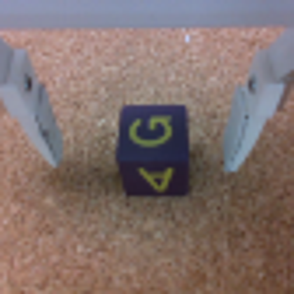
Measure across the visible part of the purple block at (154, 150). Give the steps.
Real size ~ 3.3 cm
Opposite edges: (117, 150), (187, 150)
Size in the image = 187 - 117 = 70 px
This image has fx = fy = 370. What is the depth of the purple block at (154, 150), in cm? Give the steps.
Depth = focal length * real size / size in the image = 370 * 3.3 / 70 = 17.4 cm
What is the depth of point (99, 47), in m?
0.28
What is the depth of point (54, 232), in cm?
20.4
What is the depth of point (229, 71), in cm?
25.8
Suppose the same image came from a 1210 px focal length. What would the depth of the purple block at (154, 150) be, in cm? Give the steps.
Depth = focal length * real size / size in the image = 1210 * 3.3 / 70 = 57.0 cm
